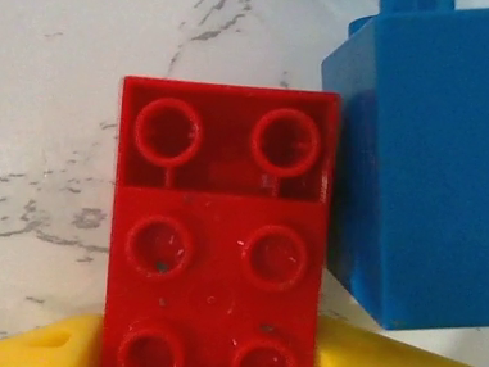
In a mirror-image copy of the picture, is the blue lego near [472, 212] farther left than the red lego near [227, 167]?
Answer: Yes.
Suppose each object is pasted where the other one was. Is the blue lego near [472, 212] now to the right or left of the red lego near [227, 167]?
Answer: Left.
